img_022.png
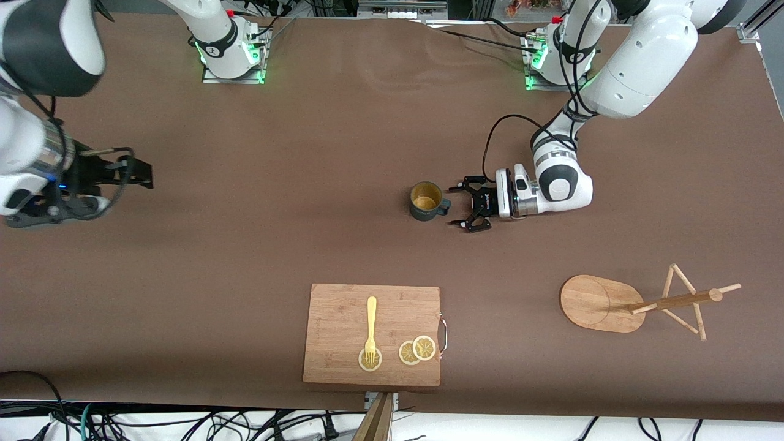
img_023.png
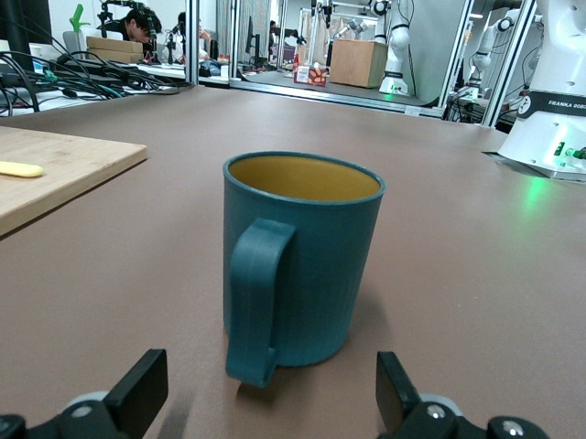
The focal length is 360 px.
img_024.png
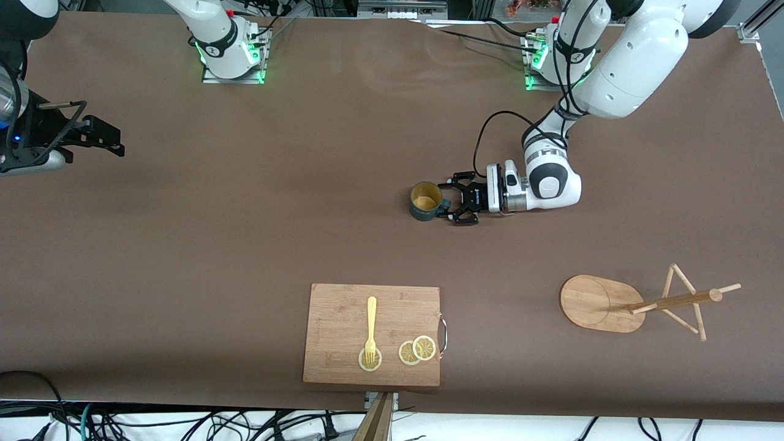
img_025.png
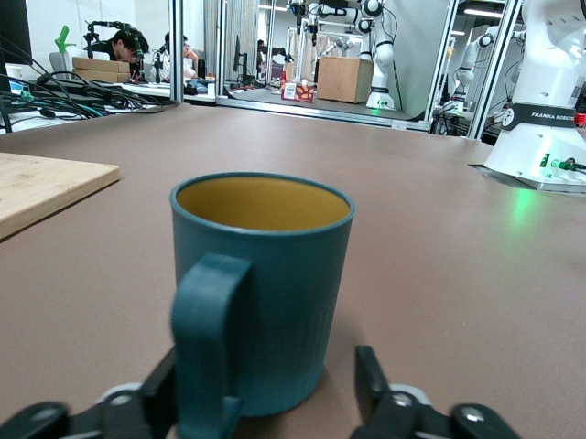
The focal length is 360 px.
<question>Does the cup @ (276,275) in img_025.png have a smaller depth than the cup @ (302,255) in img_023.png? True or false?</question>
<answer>true</answer>
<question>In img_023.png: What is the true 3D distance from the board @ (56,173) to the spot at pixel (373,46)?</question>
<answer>2.841 m</answer>
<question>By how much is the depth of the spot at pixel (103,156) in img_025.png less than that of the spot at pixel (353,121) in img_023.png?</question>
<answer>0.506 m</answer>
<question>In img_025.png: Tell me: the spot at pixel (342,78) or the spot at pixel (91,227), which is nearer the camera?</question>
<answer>the spot at pixel (91,227)</answer>
